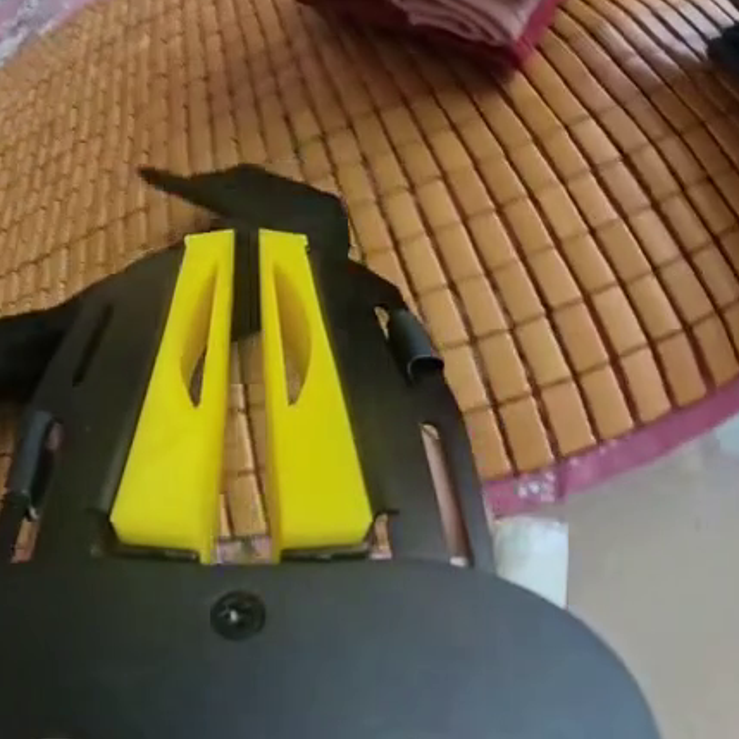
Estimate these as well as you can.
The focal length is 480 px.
> i need the depth for pixel (410, 52)
Approx. 31.2 cm
> i need the depth for pixel (362, 124)
Approx. 30.4 cm
> i need the depth for pixel (569, 128)
Approx. 26.9 cm
> i need the depth for pixel (152, 221)
Approx. 32.1 cm
> i need the depth for pixel (596, 321)
Approx. 24.0 cm
> i need the depth for pixel (515, 64)
Approx. 26.3 cm
> Looking at this photo, what's the depth of pixel (605, 264)?
Approx. 24.6 cm
> Let me check the distance from pixel (362, 124) to pixel (152, 221).
Approx. 17.2 cm
